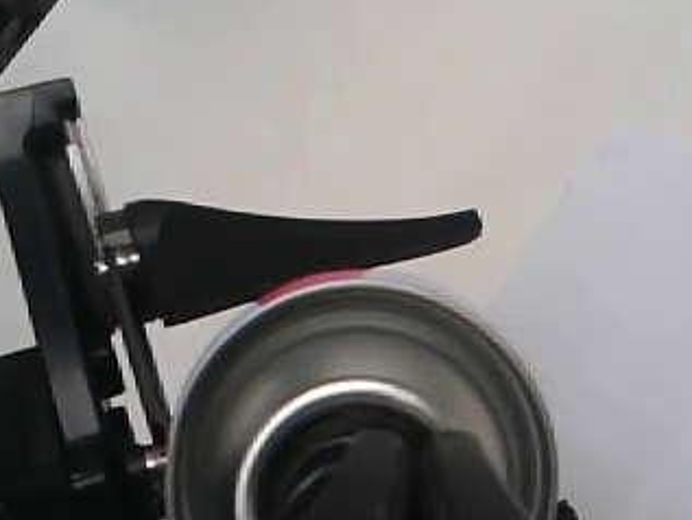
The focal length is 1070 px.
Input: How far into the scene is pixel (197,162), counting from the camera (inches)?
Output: Depth: 22 inches.
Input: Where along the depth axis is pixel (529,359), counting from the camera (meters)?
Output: Looks like 0.34 meters.
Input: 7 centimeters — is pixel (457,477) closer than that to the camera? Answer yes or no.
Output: no
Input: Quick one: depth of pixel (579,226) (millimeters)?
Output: 350 millimeters, roughly.
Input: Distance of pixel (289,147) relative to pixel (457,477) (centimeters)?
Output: About 40 centimeters.
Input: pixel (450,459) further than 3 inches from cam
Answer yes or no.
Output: yes
